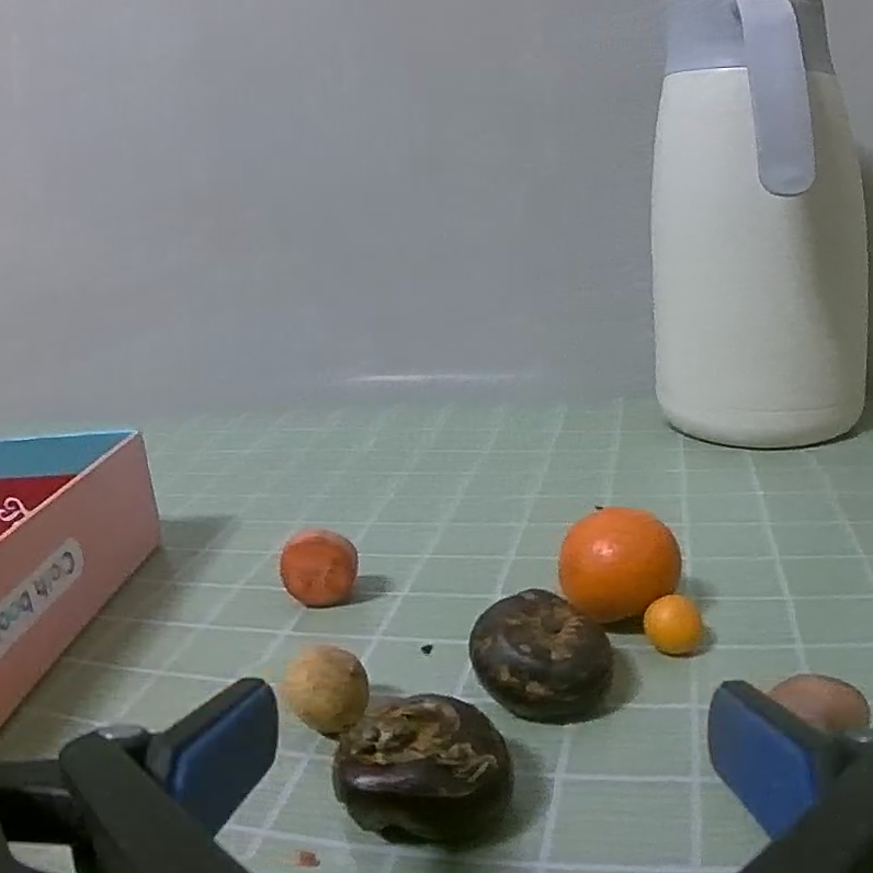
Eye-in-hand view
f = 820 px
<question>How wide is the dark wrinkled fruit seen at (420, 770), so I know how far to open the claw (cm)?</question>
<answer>roughly 4.4 cm</answer>
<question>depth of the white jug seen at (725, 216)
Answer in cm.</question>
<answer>roughly 40.2 cm</answer>
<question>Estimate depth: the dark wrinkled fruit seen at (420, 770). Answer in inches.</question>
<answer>roughly 7.3 in</answer>
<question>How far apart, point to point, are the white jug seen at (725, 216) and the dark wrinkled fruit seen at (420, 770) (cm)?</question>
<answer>roughly 33.4 cm</answer>
